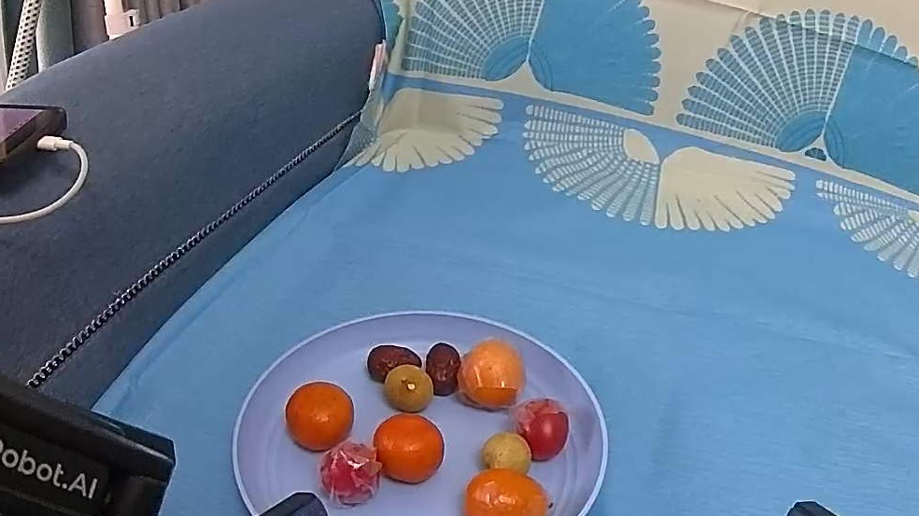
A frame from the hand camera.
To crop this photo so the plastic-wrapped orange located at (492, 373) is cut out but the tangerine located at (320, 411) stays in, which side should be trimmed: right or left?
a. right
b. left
a
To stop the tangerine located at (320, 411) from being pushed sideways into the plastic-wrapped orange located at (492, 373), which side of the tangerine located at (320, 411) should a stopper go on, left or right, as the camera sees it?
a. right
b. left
a
